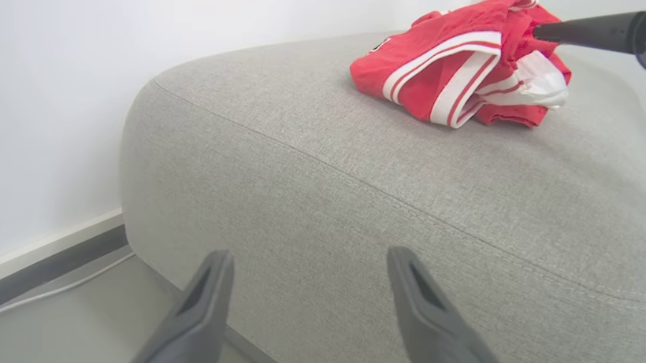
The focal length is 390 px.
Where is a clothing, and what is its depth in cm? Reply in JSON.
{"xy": [465, 67], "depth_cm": 29.8}
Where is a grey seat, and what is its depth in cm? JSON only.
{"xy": [284, 169], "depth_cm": 32.3}
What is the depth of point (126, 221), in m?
0.47
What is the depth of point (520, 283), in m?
0.25
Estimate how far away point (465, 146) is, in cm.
32.0
